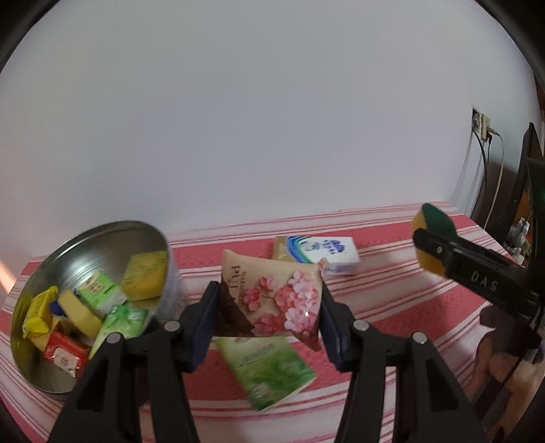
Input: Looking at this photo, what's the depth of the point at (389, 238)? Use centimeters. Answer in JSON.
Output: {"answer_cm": 33.2}
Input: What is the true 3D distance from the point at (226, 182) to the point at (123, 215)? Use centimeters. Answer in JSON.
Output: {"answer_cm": 20.9}
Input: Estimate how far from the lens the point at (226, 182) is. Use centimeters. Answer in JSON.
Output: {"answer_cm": 32.8}
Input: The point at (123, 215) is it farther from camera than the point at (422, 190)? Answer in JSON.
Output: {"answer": false}
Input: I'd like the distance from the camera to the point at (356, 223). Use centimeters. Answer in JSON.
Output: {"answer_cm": 36.5}
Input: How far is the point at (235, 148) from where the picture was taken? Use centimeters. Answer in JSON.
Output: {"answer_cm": 29.6}
